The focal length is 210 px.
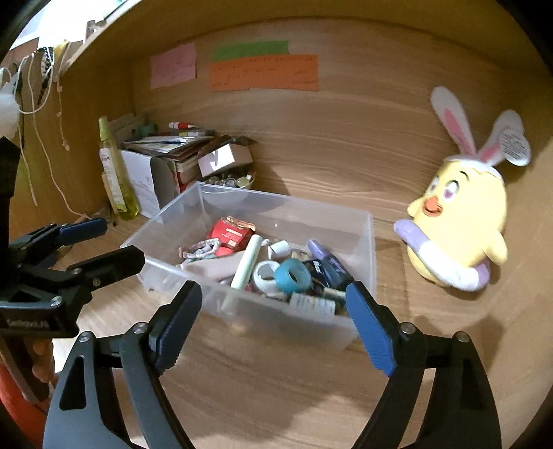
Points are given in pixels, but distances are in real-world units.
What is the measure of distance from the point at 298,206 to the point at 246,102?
0.719 feet

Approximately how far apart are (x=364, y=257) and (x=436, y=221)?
105 millimetres

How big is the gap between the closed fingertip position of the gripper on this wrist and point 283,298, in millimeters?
93

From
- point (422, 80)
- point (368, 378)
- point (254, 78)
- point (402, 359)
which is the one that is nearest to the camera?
point (402, 359)

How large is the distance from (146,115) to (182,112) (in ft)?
0.443

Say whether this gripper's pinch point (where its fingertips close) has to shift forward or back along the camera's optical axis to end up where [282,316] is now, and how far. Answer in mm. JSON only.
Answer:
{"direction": "forward", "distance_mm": 32}

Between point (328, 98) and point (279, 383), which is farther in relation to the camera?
point (328, 98)

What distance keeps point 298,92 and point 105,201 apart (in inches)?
19.99

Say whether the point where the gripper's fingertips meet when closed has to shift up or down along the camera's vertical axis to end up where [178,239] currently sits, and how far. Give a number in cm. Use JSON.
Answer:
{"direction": "up", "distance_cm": 2.2}

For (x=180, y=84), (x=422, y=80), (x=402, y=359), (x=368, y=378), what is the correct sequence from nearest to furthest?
1. (x=402, y=359)
2. (x=368, y=378)
3. (x=422, y=80)
4. (x=180, y=84)

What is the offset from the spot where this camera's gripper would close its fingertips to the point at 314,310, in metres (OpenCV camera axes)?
(0.037, 0.035, 0.050)

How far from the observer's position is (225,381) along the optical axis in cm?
16.1

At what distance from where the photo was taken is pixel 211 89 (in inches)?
13.11

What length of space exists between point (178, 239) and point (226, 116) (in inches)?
9.69

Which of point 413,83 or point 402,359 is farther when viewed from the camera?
point 413,83

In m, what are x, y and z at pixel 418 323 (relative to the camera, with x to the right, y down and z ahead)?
(0.175, 0.112, 0.195)

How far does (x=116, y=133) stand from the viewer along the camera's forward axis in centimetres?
33.3

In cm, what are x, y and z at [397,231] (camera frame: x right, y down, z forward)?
(17.2, 0.3, 25.9)

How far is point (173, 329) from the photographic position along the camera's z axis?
0.246 feet

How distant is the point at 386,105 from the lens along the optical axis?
248 mm

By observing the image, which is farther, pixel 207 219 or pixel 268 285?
pixel 207 219

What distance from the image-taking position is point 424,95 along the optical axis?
8.24 inches

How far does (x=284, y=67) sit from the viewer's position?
270 millimetres

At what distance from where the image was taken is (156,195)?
320mm

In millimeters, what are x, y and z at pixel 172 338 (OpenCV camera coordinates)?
(-41, 44, 73)

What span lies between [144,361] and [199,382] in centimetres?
14.7

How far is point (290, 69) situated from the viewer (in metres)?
0.270
